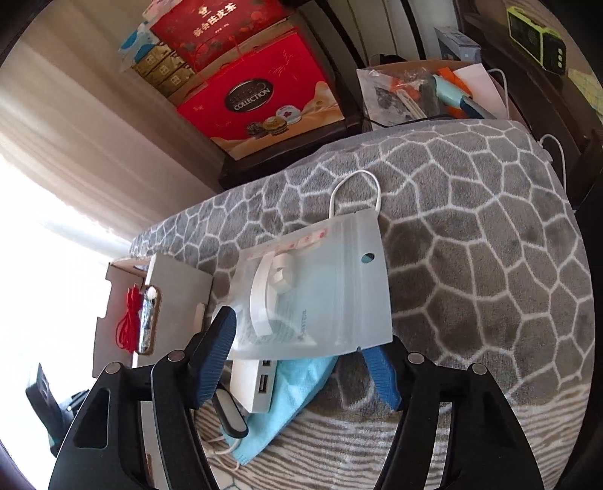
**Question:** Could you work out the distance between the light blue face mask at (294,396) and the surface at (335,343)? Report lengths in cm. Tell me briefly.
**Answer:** Approximately 4.5 cm.

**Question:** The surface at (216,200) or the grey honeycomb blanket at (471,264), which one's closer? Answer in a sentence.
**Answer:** The grey honeycomb blanket at (471,264) is nearer the lens.

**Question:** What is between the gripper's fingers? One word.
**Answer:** Bag

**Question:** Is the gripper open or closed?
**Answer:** Open

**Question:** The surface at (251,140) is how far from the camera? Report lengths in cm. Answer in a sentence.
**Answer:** It's 53.4 cm away.

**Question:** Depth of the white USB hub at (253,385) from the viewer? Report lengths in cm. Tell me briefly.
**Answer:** Somewhere near 12.0 cm.

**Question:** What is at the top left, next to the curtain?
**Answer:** Red gift boxes

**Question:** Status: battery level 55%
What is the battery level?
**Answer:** The battery level is 55%.

